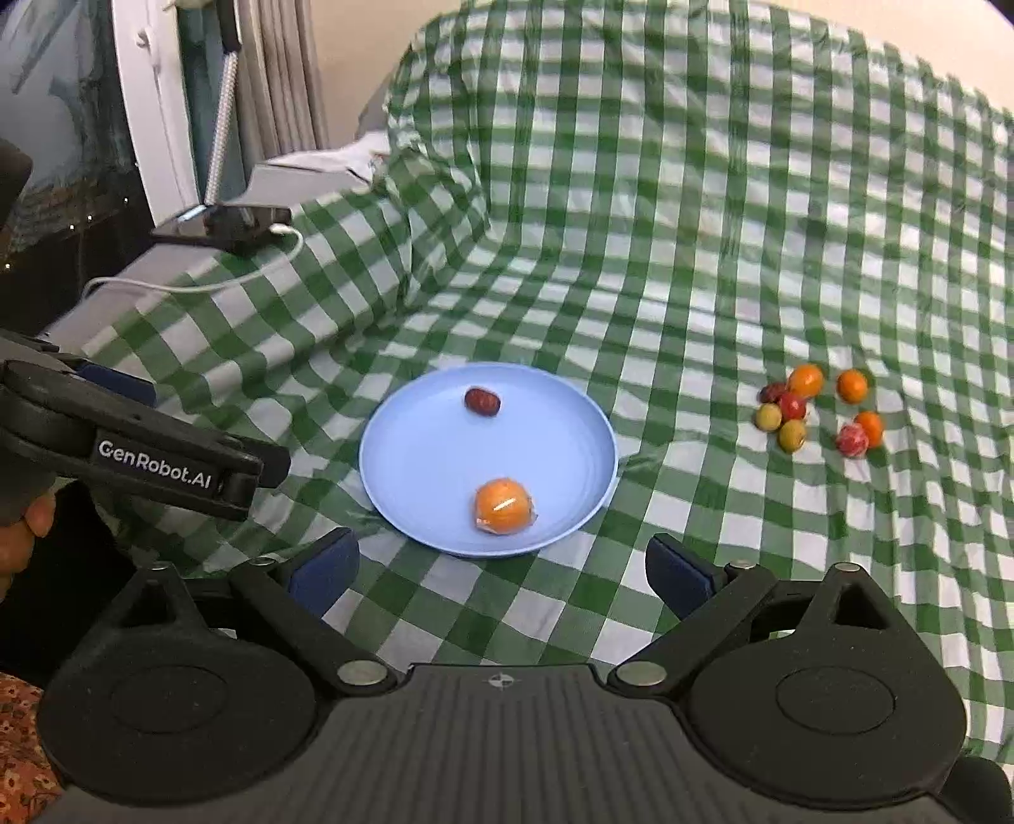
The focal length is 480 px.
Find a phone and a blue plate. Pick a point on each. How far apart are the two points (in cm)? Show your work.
Phone: pixel (237, 230), depth ≈ 36.0 cm
Blue plate: pixel (428, 453), depth ≈ 37.8 cm
Difference across the image ≈ 27.2 cm
Depth difference = 37.8 - 36.0 = 1.8 cm
Total distance = √(difference across the image² + depth difference²) = √(27.2² + 1.8²) = 27.3 cm
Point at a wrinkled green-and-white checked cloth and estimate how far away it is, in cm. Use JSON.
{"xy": [663, 207], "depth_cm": 55.5}
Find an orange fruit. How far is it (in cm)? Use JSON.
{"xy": [808, 379], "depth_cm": 40.7}
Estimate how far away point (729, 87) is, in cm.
45.5
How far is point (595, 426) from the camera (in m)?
0.381
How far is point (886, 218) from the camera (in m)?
0.437
